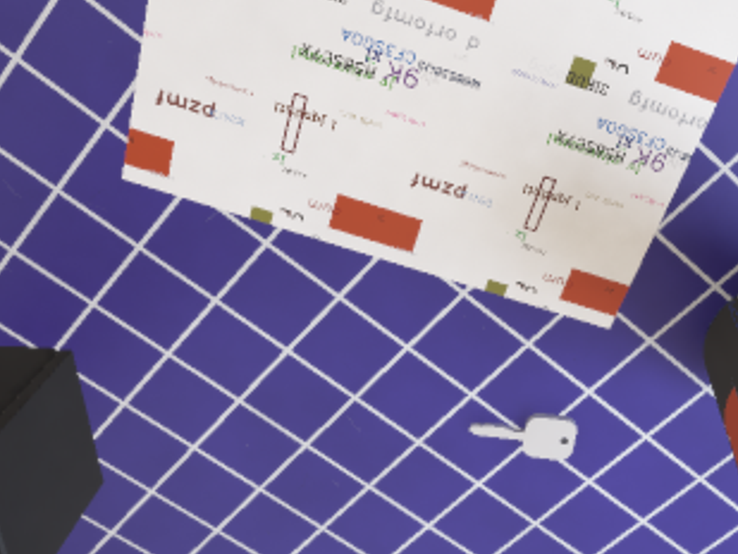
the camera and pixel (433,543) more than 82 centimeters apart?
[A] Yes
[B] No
B

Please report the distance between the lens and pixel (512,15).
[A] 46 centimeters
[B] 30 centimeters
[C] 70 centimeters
B

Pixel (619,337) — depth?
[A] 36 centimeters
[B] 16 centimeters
A

